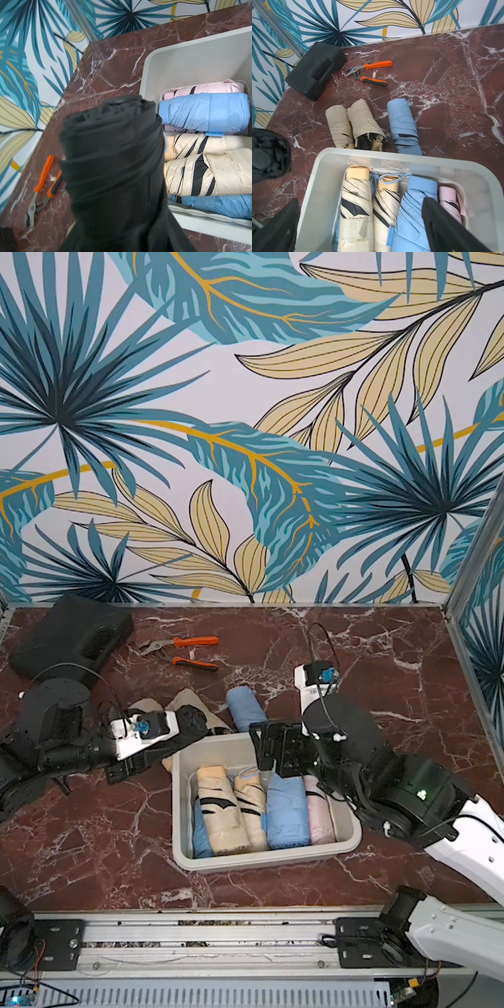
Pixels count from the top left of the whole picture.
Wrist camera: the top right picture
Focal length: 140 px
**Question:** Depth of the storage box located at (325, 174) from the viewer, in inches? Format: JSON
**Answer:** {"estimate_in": 11.4}

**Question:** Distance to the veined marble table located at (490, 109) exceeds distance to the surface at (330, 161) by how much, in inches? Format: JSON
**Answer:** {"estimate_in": 3.1}

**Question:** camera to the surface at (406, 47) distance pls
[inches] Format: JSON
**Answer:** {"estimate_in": 21.1}

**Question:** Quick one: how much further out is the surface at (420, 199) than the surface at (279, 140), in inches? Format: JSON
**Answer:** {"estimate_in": 5.0}

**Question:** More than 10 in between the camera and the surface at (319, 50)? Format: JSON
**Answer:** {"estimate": true}

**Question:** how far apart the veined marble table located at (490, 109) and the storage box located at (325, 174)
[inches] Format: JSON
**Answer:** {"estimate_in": 16.2}

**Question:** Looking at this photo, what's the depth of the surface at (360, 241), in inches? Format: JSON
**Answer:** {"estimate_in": 10.3}

